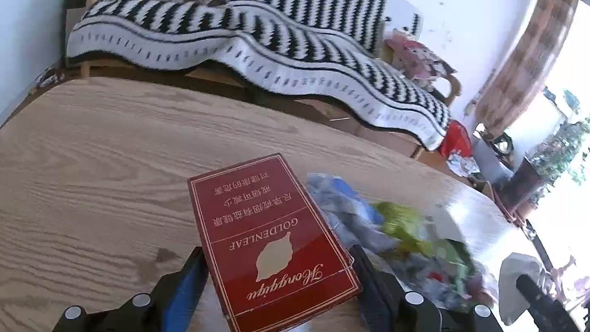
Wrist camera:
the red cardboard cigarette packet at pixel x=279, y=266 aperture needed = 0.054 m
